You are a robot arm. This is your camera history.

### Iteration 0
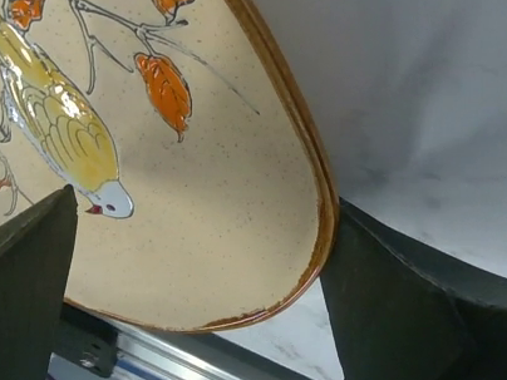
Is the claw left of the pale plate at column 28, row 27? no
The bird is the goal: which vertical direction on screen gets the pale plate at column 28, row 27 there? down

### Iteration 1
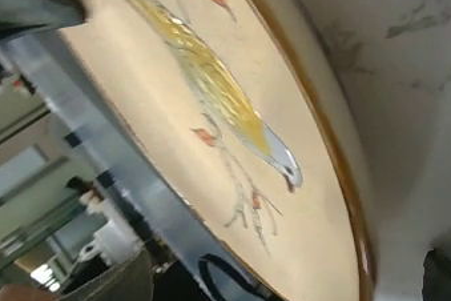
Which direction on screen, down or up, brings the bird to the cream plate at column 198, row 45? up
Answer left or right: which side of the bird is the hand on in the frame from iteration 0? right
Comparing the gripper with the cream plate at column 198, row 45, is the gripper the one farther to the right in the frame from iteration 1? yes
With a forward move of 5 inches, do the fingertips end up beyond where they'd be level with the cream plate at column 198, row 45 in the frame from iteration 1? yes
